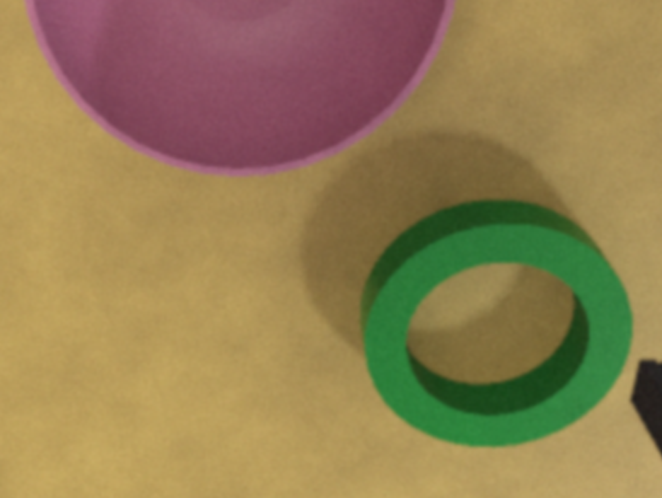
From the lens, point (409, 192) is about 431 millimeters away.
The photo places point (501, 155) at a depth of 426 millimeters.
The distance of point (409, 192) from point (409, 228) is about 17 millimeters.
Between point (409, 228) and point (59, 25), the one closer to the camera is point (59, 25).
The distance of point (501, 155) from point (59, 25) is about 189 millimeters.
